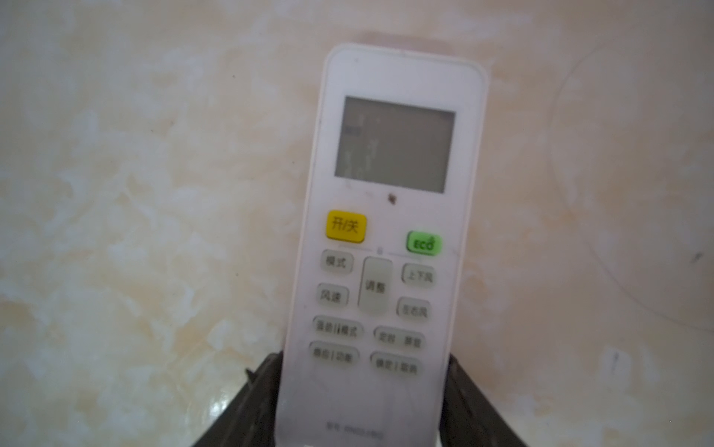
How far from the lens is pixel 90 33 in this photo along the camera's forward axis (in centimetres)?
10.2

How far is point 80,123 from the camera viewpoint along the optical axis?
10.2 centimetres

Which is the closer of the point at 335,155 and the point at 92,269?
the point at 335,155

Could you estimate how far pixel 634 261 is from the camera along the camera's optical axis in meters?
0.096

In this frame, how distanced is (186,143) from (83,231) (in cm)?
5.5

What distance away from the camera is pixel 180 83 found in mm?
101

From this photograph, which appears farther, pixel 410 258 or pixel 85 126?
pixel 85 126

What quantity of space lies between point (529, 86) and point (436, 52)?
38 mm

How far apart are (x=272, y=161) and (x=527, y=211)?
4.02 inches

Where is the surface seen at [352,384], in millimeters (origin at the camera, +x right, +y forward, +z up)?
(-1, 82, -49)

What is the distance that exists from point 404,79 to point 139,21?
4.35 inches

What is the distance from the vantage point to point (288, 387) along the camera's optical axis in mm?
83

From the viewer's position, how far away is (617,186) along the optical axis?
96 millimetres

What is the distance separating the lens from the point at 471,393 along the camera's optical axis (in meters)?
0.071

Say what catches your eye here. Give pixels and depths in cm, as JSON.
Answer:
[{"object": "display remote", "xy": [385, 231], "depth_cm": 8.2}]

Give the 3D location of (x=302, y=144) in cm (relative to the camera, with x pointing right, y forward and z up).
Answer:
(-2.1, 10.0, 3.0)

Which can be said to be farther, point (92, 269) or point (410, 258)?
point (92, 269)

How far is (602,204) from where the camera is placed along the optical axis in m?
0.096
